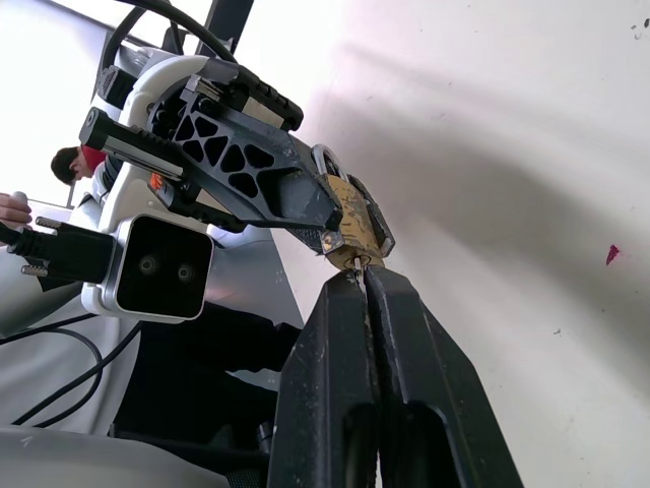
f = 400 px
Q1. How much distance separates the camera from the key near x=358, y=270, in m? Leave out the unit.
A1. 0.095

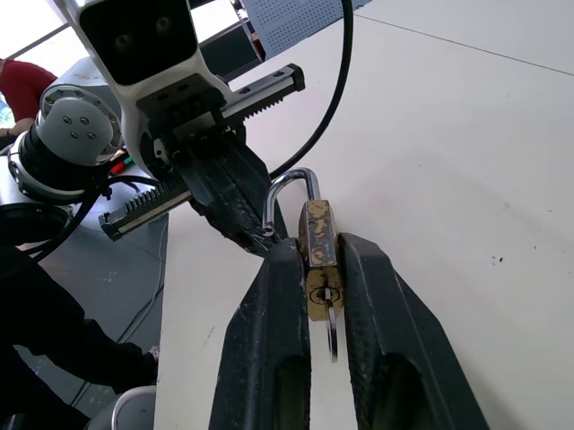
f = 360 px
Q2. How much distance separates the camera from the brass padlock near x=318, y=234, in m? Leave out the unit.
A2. 0.092

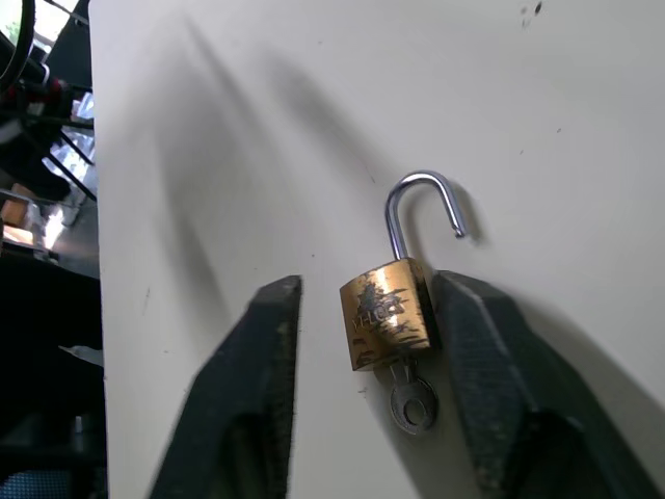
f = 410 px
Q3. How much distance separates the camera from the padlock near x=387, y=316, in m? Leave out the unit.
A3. 0.094

